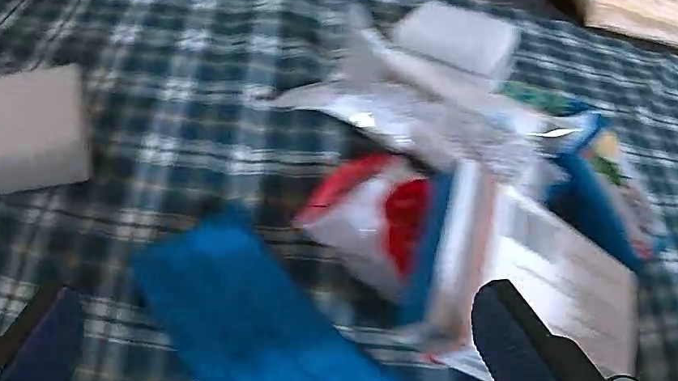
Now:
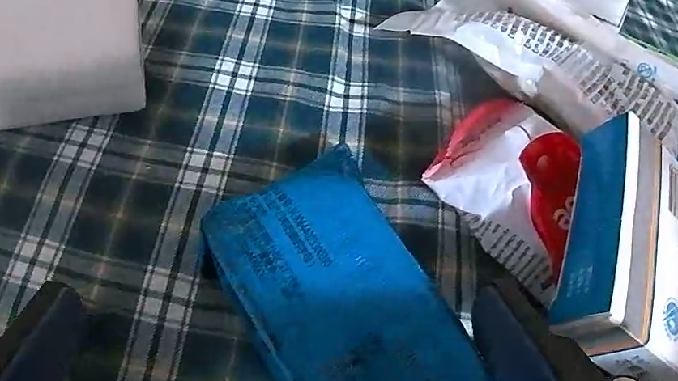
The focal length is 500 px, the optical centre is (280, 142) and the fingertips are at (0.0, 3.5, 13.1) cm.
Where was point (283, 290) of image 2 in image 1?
[197, 312]
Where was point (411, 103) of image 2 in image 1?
[302, 163]
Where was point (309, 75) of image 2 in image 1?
[218, 146]
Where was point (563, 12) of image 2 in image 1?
[430, 77]
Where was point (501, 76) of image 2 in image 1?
[375, 136]
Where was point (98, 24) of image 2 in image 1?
[52, 116]
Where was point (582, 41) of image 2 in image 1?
[446, 101]
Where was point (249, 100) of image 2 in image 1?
[169, 169]
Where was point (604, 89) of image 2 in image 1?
[463, 139]
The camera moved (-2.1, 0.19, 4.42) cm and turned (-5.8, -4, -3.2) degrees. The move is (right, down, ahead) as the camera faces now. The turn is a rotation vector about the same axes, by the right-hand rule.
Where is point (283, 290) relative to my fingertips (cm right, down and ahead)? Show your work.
Match in image 1: (197, 312)
Lens distortion: too large to triangulate
Estimated depth: about 10.3 cm
Right of the camera = (x - centre x) * depth / focal length = (283 - 280) * 10.3 / 500 = 0.1 cm
Down from the camera = (y - centre y) * depth / focal length = (290 - 142) * 10.3 / 500 = 3.0 cm
From the fingertips = (right, down, depth) - fingertips = (0.1, 3.0, 10.3) - (0.0, 3.5, 13.1) = (0.1, -0.5, -2.8) cm
Is that point where the fingertips would close? maybe
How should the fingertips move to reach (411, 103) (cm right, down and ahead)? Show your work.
Match in image 1: (302, 163)
Lens distortion: small
Without the rotation = (302, 163) rotated by (5.8, 4, 3.2) degrees = (337, 115)
Disparity in x = 337 - 411 = -74 px
Pixels from centre = 337 - 280 = 57 px
Depth = (focal length * move right - pixels from centre * move ahead) / disparity = (500 * (-2.1) - 57 * 4.42) / (-74) = (-1050 - 251.94) / (-74) = -1301.94 / (-74) = 17.6 cm
Right of the camera = (x - centre x) * depth / focal length = (411 - 280) * 17.6 / 500 = 4.6 cm
Down from the camera = (y - centre y) * depth / focal length = (103 - 142) * 17.6 / 500 = -1.4 cm
From the fingertips = (right, down, depth) - fingertips = (4.6, -1.4, 17.6) - (0.0, 3.5, 13.1) = (4.6, -4.9, 4.5) cm
Is that point where the fingertips would close? no
